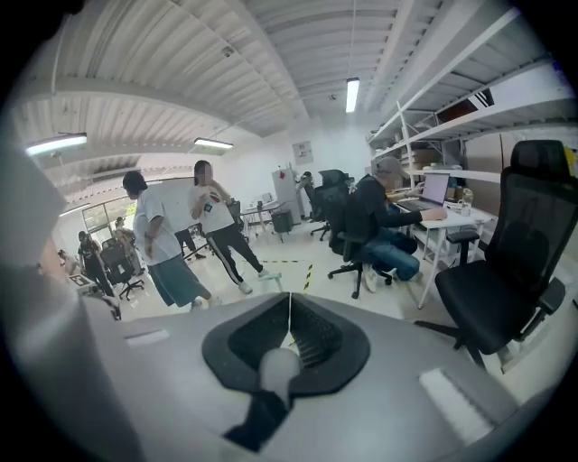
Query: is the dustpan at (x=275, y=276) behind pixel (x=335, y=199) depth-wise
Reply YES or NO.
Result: NO
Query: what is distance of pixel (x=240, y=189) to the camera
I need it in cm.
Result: 416.7 centimetres
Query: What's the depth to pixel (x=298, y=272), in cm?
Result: 175.7 centimetres
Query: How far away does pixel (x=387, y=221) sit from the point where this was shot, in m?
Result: 0.767 metres
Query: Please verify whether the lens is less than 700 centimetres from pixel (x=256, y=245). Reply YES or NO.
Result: YES
